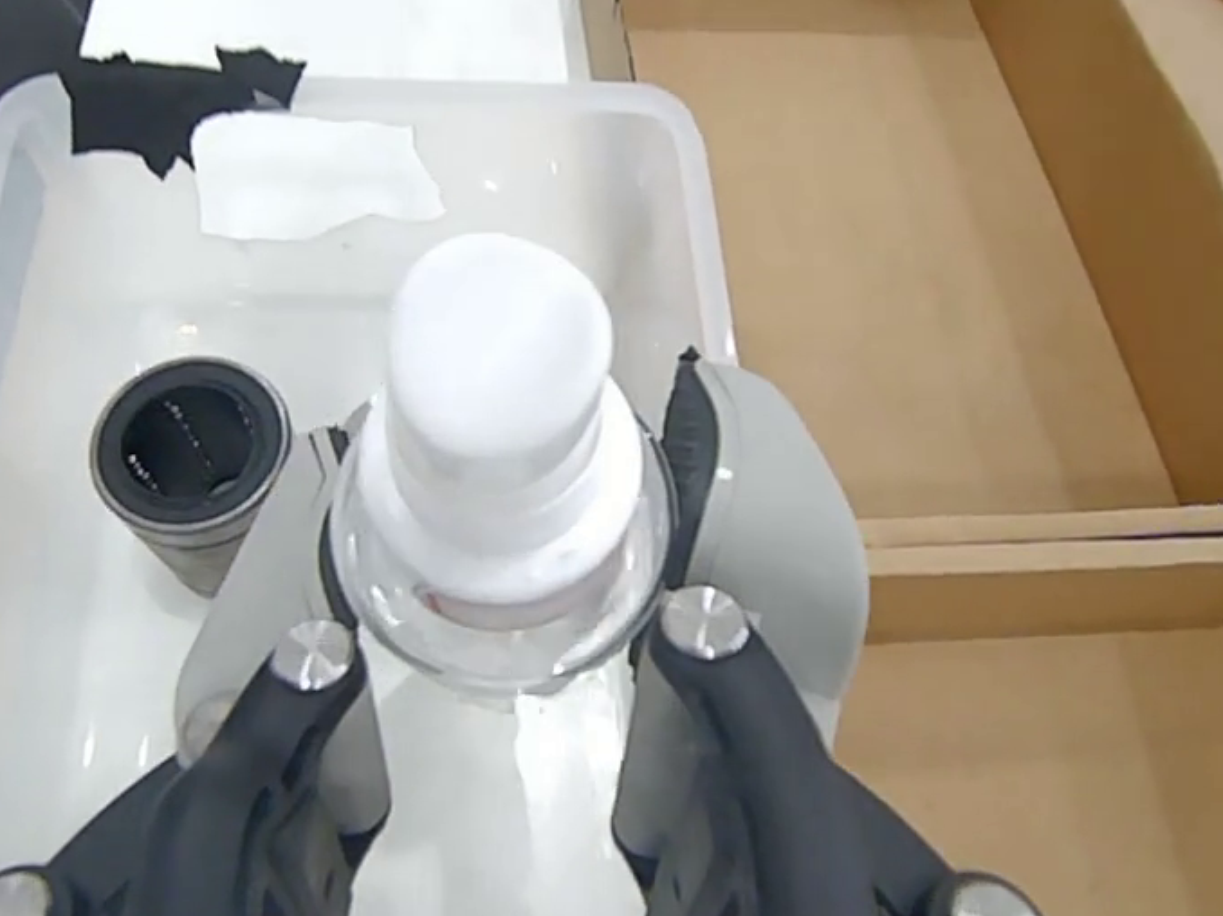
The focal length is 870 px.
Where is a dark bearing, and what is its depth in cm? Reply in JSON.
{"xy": [190, 444], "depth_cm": 26.1}
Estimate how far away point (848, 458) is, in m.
0.313
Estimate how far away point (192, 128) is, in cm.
25.2
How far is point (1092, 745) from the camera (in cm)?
27.5
